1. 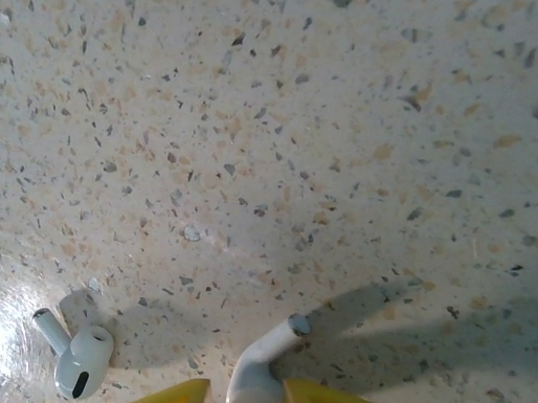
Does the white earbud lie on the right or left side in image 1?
left

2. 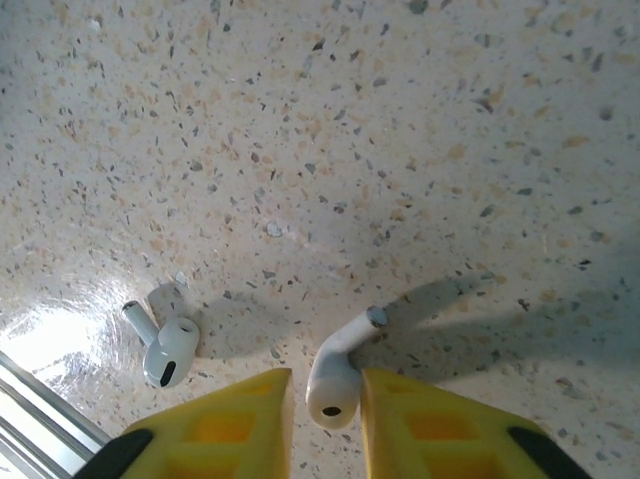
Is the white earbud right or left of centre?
left

